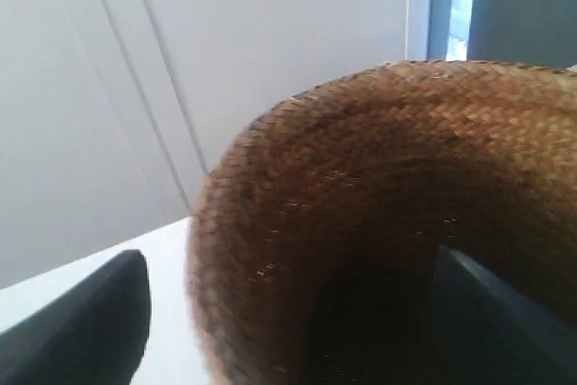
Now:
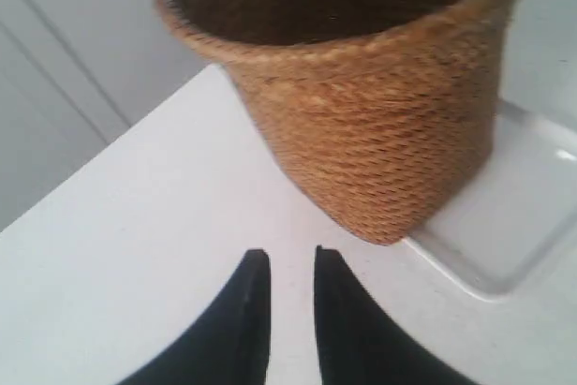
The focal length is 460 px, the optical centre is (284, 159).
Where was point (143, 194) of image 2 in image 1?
[157, 303]
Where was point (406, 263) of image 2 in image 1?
out of view
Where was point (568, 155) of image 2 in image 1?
out of view
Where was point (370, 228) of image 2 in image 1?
out of view
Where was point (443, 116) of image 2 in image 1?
out of view
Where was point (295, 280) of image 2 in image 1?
out of view
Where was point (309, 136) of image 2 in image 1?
out of view
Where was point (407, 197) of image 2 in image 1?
out of view
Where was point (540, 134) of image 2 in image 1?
out of view
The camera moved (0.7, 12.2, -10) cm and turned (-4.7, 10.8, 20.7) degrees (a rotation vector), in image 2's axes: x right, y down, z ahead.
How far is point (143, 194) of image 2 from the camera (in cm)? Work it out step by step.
In image 1: (157, 303)
Lens distortion: small
With the camera's turn undone = (157, 303) rotated by (4.7, -10.8, -20.7) degrees = (121, 323)
Shift in y = 323 - 194 = 129 px
Pixels from centre = 323 - 159 = 164 px
Depth = (focal length · move down - pixels from centre · move ahead) / shift = (460 · 12.2 - 164 · (-10)) / 129 = (5612 - (-1640)) / 129 = 7252 / 129 = 56.2 cm
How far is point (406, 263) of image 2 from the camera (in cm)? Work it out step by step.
In image 1: out of view, so can't triangulate
Depth ≈ 41.2 cm
